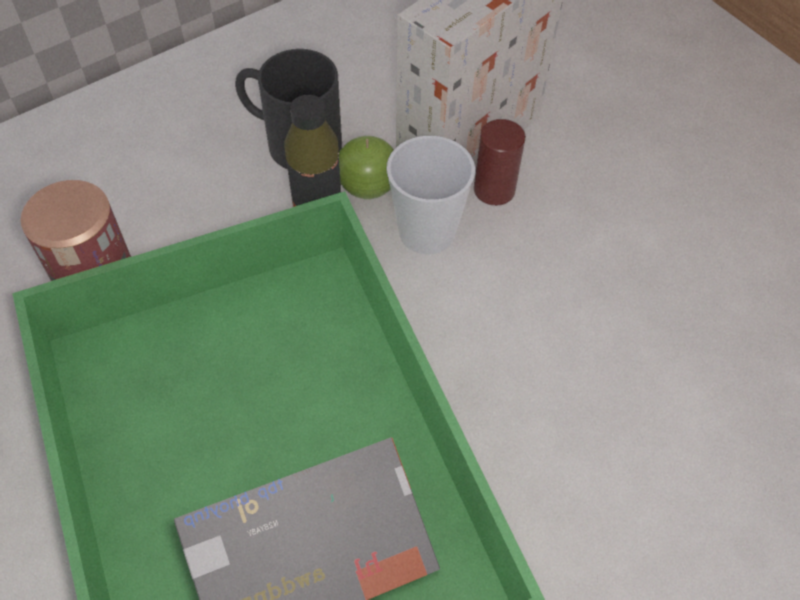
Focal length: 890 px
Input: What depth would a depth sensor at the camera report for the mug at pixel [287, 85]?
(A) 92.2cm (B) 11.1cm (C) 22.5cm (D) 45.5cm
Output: (A)
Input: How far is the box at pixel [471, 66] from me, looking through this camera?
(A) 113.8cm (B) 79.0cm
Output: (B)
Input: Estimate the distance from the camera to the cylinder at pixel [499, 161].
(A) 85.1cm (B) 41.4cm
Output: (A)
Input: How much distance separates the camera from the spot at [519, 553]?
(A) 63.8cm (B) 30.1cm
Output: (A)
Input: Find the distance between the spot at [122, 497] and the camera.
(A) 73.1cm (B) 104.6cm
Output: (A)
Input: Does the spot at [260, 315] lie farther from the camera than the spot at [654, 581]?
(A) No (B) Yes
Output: (B)
